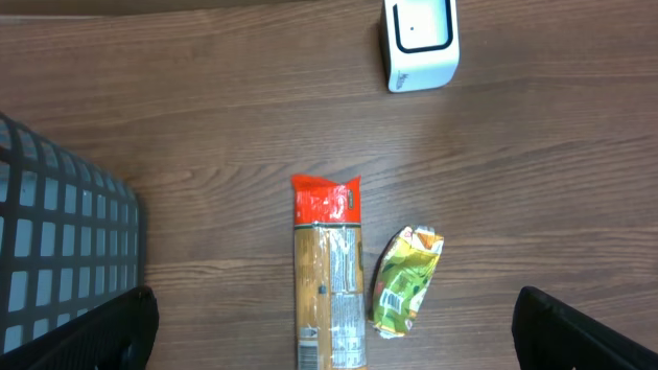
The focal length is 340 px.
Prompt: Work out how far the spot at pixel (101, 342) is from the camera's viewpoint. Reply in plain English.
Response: From where the picture was taken, the spot at pixel (101, 342) is about 7.4 centimeters away.

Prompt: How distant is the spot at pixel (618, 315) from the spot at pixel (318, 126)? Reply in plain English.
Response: A straight line from the spot at pixel (318, 126) to the spot at pixel (618, 315) would be 45.6 centimeters long.

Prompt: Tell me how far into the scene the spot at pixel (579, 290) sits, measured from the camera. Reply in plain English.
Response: The spot at pixel (579, 290) is at a depth of 42.9 centimeters.

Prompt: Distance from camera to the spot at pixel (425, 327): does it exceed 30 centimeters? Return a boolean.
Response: True

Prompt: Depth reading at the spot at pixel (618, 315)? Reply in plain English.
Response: The spot at pixel (618, 315) is at a depth of 42.2 centimeters.

